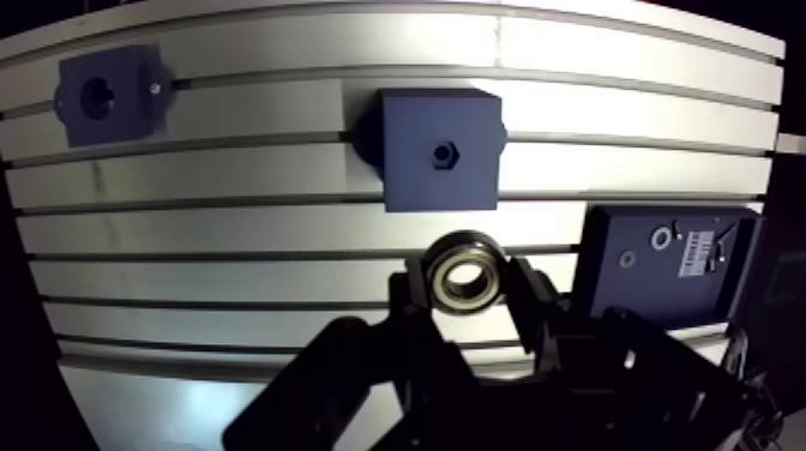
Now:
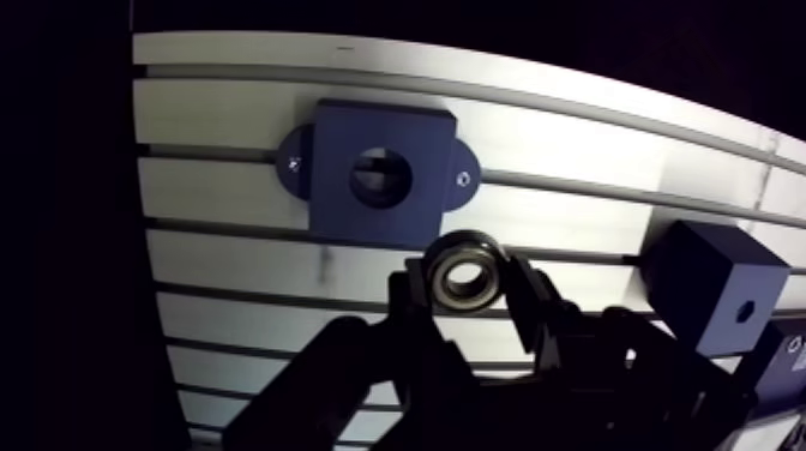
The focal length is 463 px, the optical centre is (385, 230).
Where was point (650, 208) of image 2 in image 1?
[339, 81]
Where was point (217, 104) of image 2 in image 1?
[29, 78]
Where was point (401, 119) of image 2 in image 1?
[101, 56]
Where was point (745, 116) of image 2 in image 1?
out of view
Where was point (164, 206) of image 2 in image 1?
[12, 153]
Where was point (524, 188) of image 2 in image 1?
[211, 88]
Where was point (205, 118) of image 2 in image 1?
[24, 88]
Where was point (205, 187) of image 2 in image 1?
[29, 134]
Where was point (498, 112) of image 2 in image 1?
[178, 36]
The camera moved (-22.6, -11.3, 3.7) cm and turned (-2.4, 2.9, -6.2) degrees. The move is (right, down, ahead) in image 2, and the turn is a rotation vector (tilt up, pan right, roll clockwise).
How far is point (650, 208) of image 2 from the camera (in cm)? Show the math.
Same point in image 1: (339, 81)
Lens distortion: too large to triangulate
Depth by eye ≈ 28.8 cm
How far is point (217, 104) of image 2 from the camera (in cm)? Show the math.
Same point in image 1: (29, 78)
Lens distortion: too large to triangulate
Depth by eye ≈ 25.0 cm
